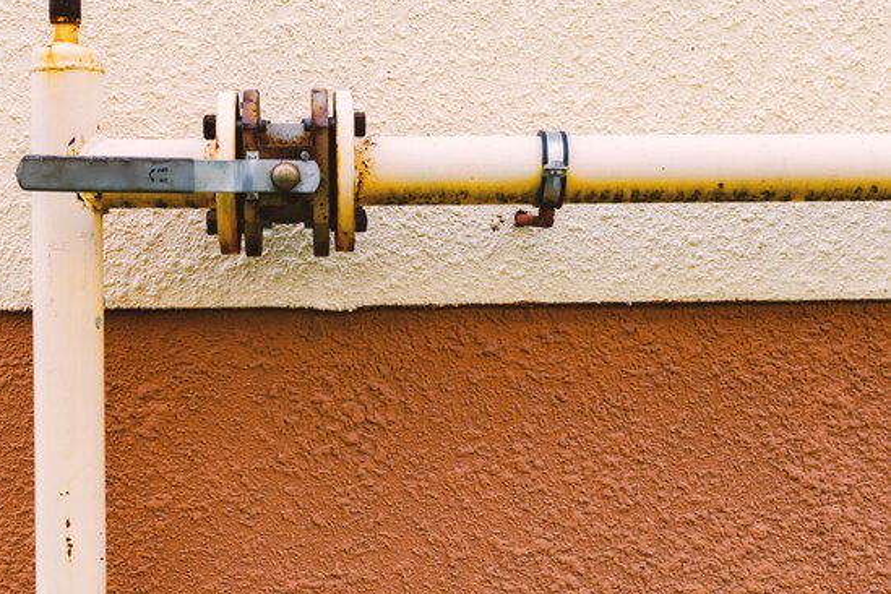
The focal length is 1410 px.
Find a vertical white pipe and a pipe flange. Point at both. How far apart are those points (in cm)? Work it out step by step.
Vertical white pipe: at (65, 348), depth ≈ 137.4 cm
Pipe flange: at (344, 171), depth ≈ 132.0 cm
Offset across the image ≈ 32.1 cm
Depth offset = 137.4 − 132.0 = 5.4 cm
Distance = √(offset across the image² + depth offset²) = √(32.1² + 5.4²) = 32.6 cm
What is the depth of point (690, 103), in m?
1.55
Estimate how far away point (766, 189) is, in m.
1.38
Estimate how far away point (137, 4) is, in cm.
152.3
